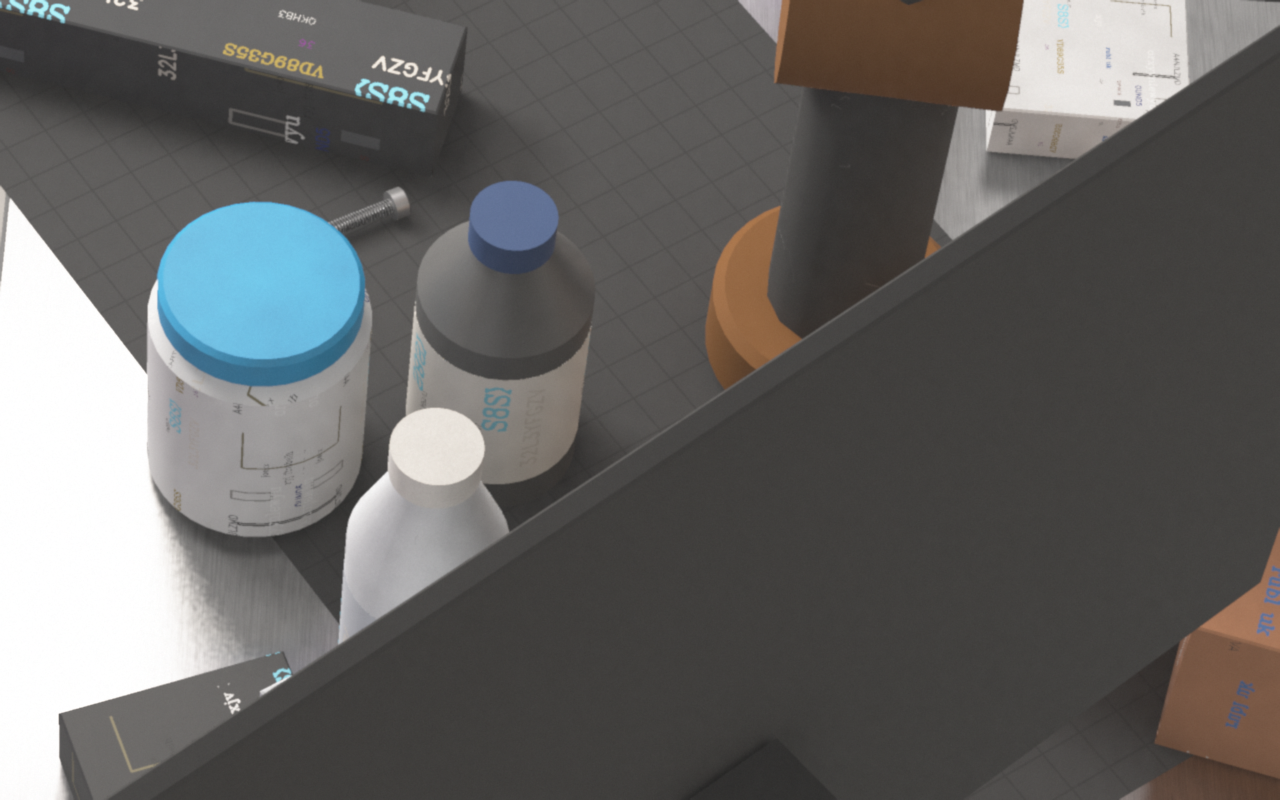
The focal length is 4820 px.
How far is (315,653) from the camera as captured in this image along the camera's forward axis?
1.675m

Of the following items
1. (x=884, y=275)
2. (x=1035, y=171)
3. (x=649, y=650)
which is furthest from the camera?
(x=1035, y=171)

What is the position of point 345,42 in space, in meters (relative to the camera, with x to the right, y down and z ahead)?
(-0.109, -0.133, 1.788)

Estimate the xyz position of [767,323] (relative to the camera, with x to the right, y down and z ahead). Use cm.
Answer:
(4.6, -2.8, 173.3)

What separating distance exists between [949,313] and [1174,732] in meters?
0.485

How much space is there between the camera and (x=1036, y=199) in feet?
4.008

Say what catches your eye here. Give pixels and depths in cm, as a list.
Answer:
- bolt (369, 214): 178.1 cm

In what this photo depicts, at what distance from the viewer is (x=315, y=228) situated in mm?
1652

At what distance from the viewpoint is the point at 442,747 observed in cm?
118.7

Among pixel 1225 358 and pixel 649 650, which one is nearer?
pixel 649 650

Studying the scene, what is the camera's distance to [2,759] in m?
1.639

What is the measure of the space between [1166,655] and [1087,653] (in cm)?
23.1

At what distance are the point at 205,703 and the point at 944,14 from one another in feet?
1.112

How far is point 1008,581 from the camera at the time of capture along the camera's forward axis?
1.388m

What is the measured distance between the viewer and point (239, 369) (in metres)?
1.620

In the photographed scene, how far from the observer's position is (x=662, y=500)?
117.7cm

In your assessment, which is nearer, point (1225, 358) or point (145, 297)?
point (1225, 358)

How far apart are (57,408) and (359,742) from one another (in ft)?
1.963
